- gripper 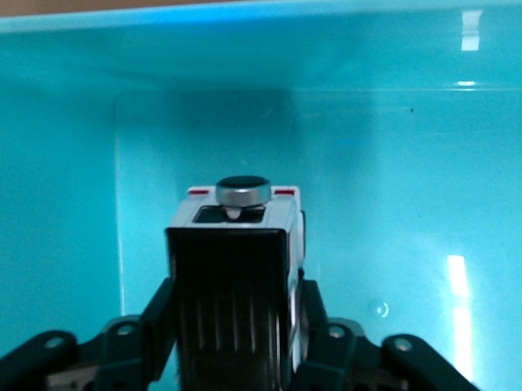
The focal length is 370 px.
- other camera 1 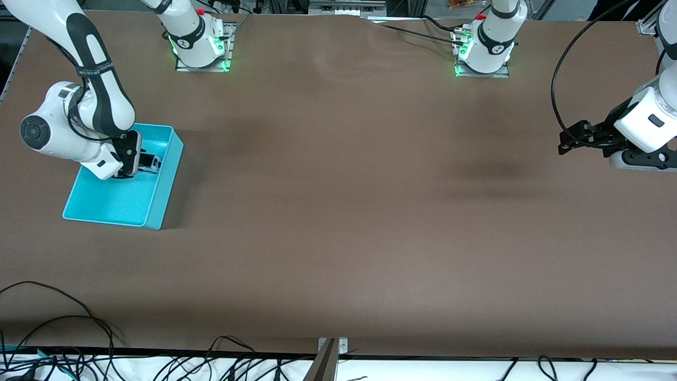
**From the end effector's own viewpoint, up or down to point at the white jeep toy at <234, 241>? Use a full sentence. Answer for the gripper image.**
Going by the hand-eye camera, the hand must shift toward the white jeep toy at <234, 241> up.

